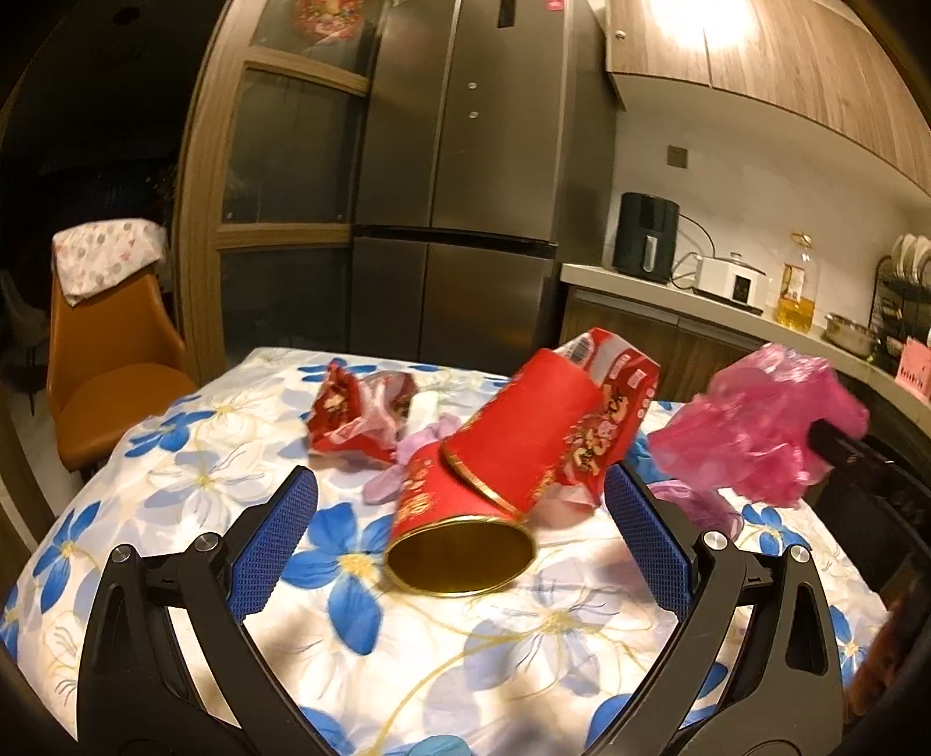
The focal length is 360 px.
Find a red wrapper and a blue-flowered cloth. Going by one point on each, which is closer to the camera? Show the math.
Red wrapper: pixel (356, 413), depth ≈ 25.6 cm
Blue-flowered cloth: pixel (528, 667), depth ≈ 12.9 cm
Compare the depths: 12.9 < 25.6
Closer to the camera: blue-flowered cloth
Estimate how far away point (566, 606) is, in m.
0.167
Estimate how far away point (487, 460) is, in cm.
18.3
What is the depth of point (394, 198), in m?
1.009
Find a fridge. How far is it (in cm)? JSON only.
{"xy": [486, 166], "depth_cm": 81.9}
